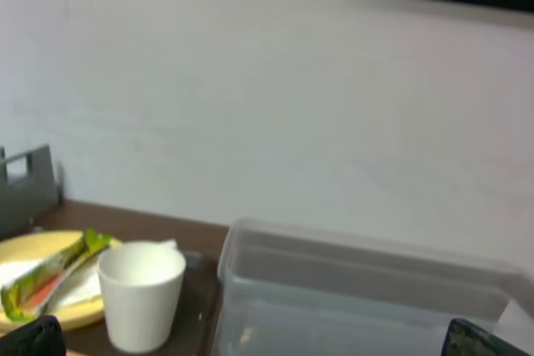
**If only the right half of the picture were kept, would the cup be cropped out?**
yes

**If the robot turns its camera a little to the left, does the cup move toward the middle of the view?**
yes

